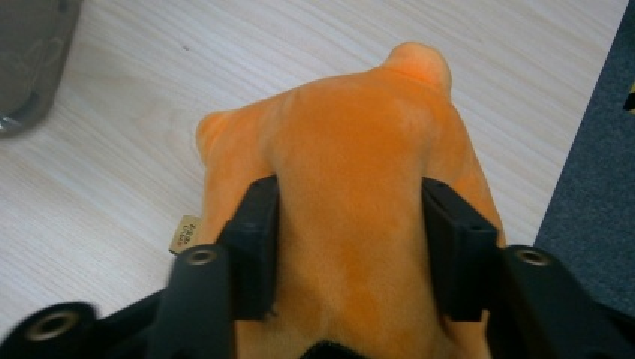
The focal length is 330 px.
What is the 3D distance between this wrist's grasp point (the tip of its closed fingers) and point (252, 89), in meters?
0.12

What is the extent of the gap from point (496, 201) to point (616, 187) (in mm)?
1000

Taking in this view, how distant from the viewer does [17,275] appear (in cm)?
16.5

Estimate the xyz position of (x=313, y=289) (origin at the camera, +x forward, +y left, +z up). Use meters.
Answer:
(0.077, 0.001, -0.026)

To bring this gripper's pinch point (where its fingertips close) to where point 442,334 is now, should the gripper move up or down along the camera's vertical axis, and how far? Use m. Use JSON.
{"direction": "down", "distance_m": 0.032}

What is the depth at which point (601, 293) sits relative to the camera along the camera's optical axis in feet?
2.68

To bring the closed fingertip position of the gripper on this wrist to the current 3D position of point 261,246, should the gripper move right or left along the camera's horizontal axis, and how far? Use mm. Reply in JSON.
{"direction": "left", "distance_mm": 21}

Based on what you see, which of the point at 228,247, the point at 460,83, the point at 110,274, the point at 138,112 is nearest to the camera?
the point at 228,247

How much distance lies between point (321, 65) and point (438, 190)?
0.15 m

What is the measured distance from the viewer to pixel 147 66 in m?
0.20

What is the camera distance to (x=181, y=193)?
185 millimetres

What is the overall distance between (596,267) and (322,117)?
1.06m

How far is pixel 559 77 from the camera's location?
0.762 feet

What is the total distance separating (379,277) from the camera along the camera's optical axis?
0.254ft

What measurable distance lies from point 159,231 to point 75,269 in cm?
4.5

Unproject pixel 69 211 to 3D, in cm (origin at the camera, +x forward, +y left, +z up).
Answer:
(17.6, 13.5, -1.8)

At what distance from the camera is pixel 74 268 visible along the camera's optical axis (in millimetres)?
168

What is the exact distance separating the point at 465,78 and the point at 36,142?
0.886ft

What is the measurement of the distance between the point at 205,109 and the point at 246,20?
0.07 metres

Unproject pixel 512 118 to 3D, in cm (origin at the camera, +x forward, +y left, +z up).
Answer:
(21.9, -13.2, 4.1)

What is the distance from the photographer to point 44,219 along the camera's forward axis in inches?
6.84

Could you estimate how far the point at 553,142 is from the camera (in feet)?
0.71

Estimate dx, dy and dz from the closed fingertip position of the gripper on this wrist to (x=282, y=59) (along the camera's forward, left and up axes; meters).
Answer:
(0.103, 0.032, 0.086)

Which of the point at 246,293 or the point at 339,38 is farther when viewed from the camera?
the point at 339,38

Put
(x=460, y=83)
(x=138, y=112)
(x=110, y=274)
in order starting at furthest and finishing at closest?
(x=460, y=83), (x=138, y=112), (x=110, y=274)

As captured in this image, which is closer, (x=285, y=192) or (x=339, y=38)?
(x=285, y=192)

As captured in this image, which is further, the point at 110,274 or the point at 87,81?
the point at 87,81
